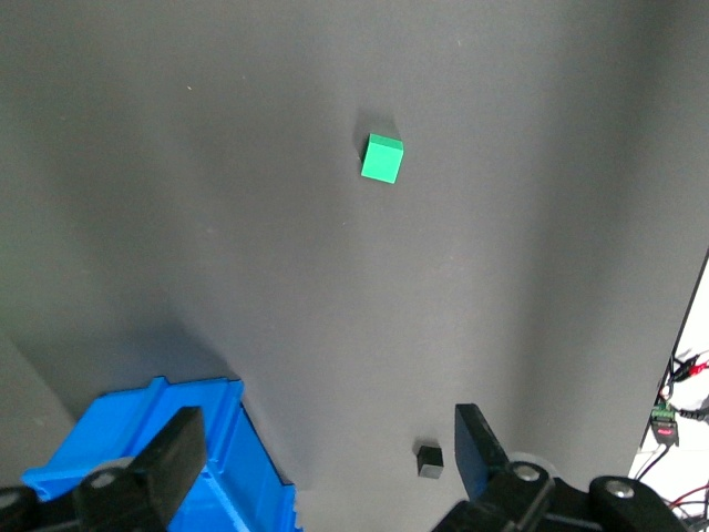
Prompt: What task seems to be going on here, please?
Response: It looks like the robot may be picking up small cubes, perhaps to place them in the blue bin.

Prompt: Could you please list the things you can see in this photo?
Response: I can see a green cube, a small black cube, a blue plastic bin, black gripper parts, a grey surface, and some wires at the right edge.

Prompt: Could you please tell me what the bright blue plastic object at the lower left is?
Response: It appears to be a blue plastic bin, partly hidden by the gripper.

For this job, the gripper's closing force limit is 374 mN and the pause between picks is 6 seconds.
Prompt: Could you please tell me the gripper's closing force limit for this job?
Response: The gripper's closing force limit is 374 mN.

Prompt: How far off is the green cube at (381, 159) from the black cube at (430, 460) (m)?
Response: 0.511

